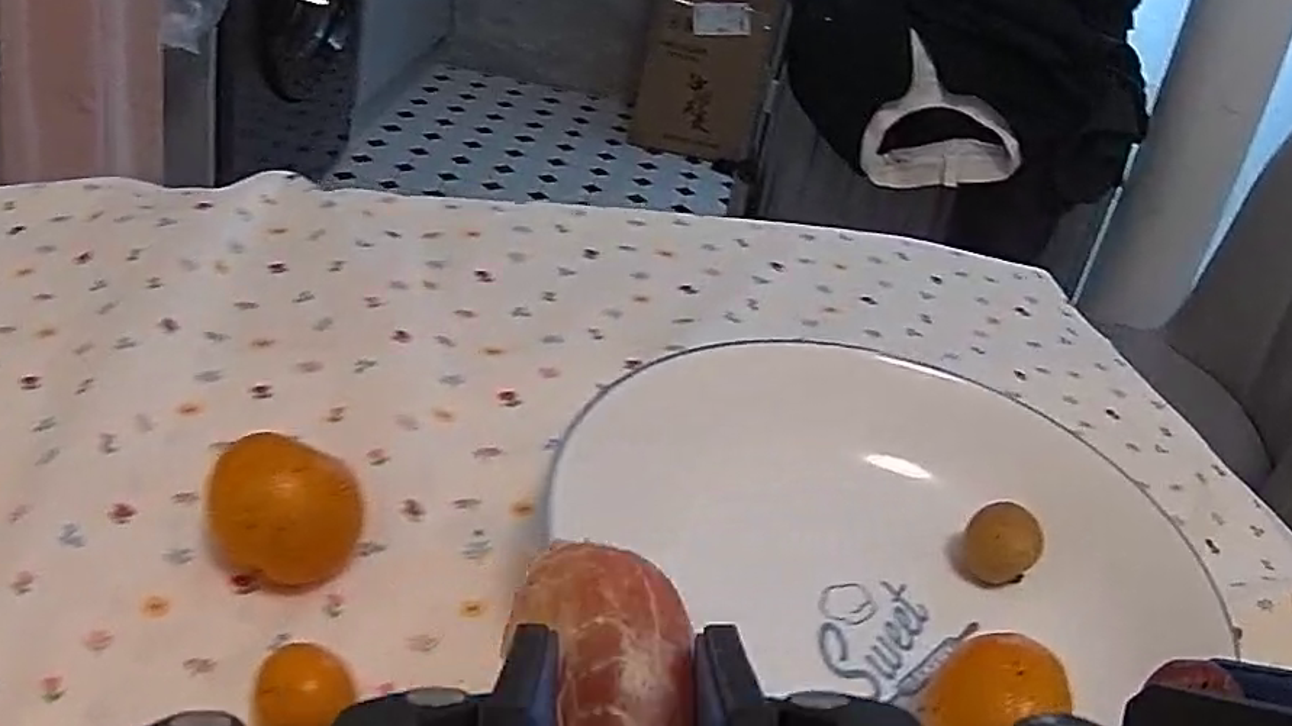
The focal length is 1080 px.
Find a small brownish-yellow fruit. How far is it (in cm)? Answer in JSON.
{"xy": [1001, 542], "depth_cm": 32.6}
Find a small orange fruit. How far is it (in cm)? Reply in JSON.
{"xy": [283, 503], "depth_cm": 27.0}
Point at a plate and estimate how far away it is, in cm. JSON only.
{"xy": [799, 490], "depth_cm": 34.9}
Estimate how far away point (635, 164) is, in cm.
247.7
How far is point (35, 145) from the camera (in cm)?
106.9
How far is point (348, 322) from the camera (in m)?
0.39
